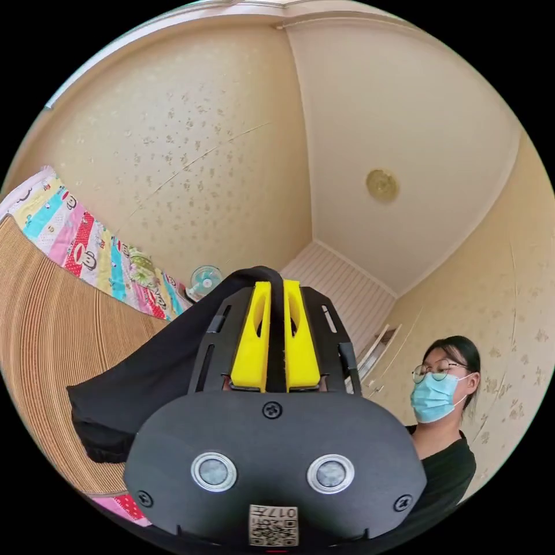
Tell me the distance from the viewpoint to pixel (333, 233). In m, please.

3.23 m.

Is distance camera to pixel (225, 262) smaller than 1 m?

No.

Estimate the true distance between pixel (326, 155) and pixel (277, 202). In m, please.

1.07 m.

Given pixel (331, 287) and pixel (326, 155), return the one closer to the camera.

Pixel (326, 155).

Please determine how far apart pixel (367, 329) and pixel (333, 233) are. In m, please.

2.04 m.

